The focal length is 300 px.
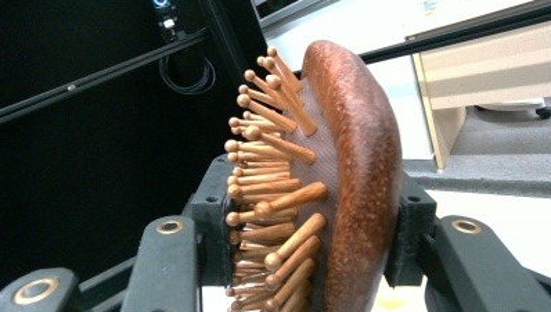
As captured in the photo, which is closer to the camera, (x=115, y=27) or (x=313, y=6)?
(x=115, y=27)

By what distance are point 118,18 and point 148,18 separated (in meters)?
0.129

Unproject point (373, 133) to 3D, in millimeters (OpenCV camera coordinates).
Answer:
(21, -5, 65)

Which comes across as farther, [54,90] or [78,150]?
[78,150]

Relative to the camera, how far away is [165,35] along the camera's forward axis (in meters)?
1.356

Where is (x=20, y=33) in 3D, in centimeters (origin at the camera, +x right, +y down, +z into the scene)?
(-86.7, -41.4, 101.0)

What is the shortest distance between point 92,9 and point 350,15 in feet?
3.446

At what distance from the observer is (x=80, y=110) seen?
1.128 m

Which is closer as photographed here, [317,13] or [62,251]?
[62,251]

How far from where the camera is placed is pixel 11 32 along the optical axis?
0.997 metres

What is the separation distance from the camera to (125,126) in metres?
1.257

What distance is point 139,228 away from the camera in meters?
1.322

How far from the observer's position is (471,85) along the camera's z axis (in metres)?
1.219

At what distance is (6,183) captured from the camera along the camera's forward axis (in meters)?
0.995

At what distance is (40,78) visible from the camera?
1.045 m

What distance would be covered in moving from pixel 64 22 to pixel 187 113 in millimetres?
578

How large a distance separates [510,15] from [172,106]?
127.0cm

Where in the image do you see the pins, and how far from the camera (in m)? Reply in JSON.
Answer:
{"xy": [273, 192], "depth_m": 0.091}
